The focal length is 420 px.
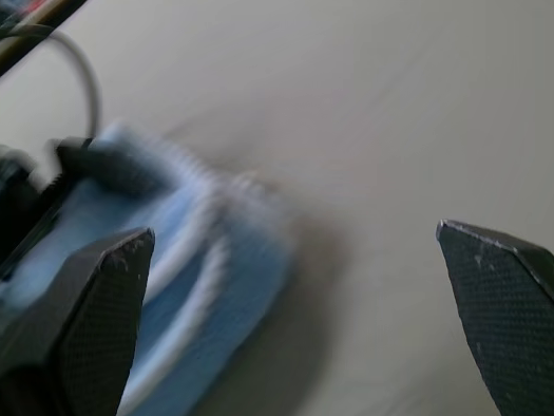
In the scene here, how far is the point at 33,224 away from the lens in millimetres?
201

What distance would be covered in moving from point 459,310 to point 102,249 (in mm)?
77

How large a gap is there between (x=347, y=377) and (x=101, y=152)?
0.468ft

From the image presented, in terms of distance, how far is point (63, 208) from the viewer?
0.675ft

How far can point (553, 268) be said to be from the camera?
70 mm

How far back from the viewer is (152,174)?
183mm

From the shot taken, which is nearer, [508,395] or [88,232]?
[508,395]

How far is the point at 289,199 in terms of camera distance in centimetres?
19.1

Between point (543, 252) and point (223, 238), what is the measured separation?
3.61 inches

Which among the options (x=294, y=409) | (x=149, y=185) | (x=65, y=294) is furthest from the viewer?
(x=149, y=185)

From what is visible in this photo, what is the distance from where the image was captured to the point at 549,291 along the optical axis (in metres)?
0.066

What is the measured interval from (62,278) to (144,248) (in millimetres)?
26

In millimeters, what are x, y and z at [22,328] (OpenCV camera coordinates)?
(-37, 18, 59)

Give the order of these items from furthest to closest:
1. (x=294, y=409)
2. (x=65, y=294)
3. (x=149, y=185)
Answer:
(x=149, y=185)
(x=294, y=409)
(x=65, y=294)

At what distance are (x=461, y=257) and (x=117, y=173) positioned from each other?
0.157 meters

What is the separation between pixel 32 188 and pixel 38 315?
167 mm

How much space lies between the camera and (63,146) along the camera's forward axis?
0.202m

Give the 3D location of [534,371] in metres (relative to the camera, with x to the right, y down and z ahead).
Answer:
(0.042, 0.027, 0.069)

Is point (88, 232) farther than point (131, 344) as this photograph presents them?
Yes

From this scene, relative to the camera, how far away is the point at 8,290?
0.595 feet

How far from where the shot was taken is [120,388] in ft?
0.256

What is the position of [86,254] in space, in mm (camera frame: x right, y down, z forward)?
(-35, 9, 74)

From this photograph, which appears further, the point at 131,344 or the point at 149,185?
the point at 149,185
